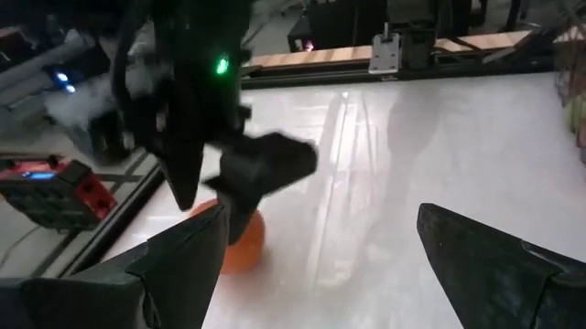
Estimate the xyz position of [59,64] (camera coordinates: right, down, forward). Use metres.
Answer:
(-2.111, -0.921, 2.624)

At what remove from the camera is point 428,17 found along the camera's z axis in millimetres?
444

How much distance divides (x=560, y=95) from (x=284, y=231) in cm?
42.8

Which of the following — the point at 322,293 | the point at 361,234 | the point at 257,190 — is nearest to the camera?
the point at 257,190

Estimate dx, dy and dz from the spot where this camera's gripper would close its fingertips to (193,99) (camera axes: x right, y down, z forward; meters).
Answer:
(-0.072, -0.060, 0.070)

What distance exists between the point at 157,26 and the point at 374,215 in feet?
0.855

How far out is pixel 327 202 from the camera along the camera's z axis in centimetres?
34.8

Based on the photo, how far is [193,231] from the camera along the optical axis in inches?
3.19

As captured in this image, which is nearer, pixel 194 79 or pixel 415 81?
pixel 194 79

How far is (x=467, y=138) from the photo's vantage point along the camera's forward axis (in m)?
0.383

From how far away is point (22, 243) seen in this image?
164.5cm

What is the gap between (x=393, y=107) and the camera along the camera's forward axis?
47.0cm

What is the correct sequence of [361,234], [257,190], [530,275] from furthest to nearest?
[361,234]
[257,190]
[530,275]

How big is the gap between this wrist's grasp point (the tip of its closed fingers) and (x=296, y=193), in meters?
0.260

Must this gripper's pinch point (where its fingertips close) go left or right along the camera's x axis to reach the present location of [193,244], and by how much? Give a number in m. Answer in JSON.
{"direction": "left", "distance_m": 0.037}

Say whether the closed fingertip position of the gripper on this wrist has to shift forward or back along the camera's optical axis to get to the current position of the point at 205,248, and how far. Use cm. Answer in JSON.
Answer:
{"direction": "back", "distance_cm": 2.5}

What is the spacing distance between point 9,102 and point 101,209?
2.014 meters

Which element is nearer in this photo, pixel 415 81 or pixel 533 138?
pixel 533 138

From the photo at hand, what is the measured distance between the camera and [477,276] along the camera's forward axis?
0.076 m

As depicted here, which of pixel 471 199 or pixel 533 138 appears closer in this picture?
pixel 471 199

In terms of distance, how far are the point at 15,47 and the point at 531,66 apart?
146.53 inches

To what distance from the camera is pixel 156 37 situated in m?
0.168

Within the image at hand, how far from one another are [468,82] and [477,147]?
0.172 metres

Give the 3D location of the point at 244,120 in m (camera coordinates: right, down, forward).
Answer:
(-0.037, -0.034, 0.212)

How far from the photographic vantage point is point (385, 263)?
277mm

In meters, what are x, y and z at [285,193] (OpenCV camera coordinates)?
(-0.013, 0.033, 0.373)

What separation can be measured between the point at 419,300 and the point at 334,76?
424mm
